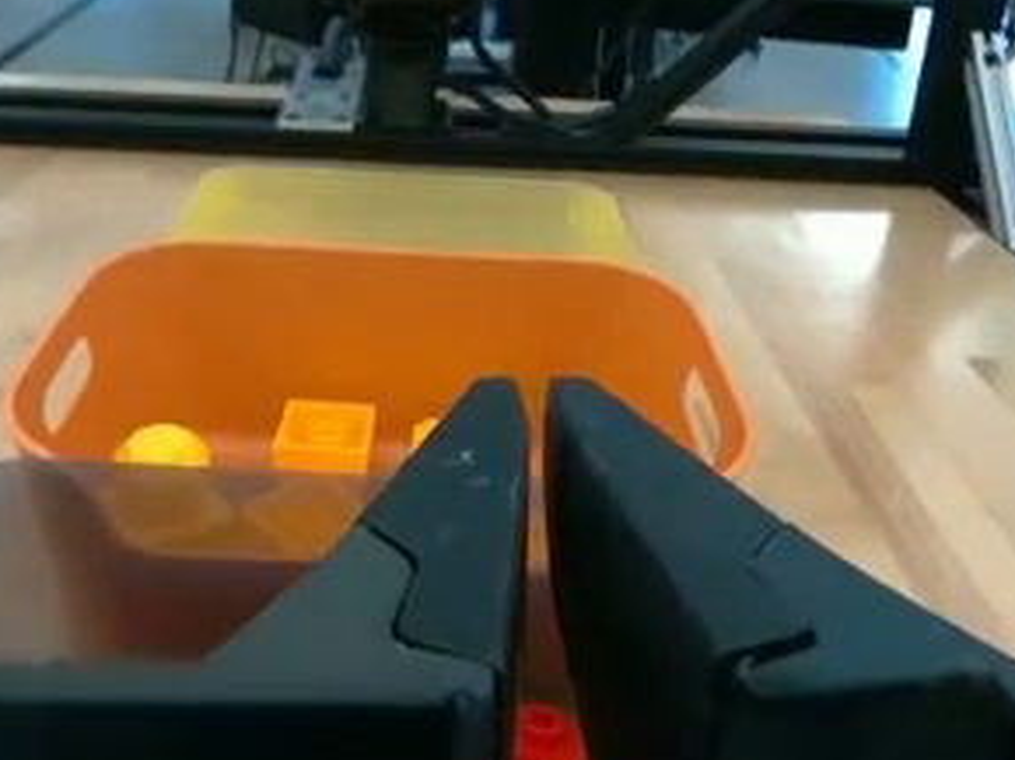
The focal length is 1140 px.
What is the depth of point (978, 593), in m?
0.374
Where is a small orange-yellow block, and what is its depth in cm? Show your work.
Position in the image: (327, 429)
Edges: (274, 436), (372, 436)
Apparent size = 372 - 274 = 98 px
True size ~ 3.4 cm
Depth = focal length * true size / apparent size = 1140 * 3.4 / 98 = 39.6 cm
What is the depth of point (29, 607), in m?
0.282
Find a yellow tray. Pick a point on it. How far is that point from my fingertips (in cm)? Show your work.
Where the fingertips would meet: pixel (538, 448), depth ~ 11.0 cm
Yellow tray: pixel (411, 208), depth ~ 52.4 cm
Forward = object depth - fingertip depth = 52.4 - 11.0 = 41.4 cm
Right of the fingertips ~ -2.0 cm
Down from the fingertips ~ -3.8 cm
Total distance = sqrt(forward**2 + right**2 + down**2) = sqrt(41.4**2 + (-2.0)**2 + (-3.8)**2) = 41.6 cm
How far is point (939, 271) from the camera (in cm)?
63.5
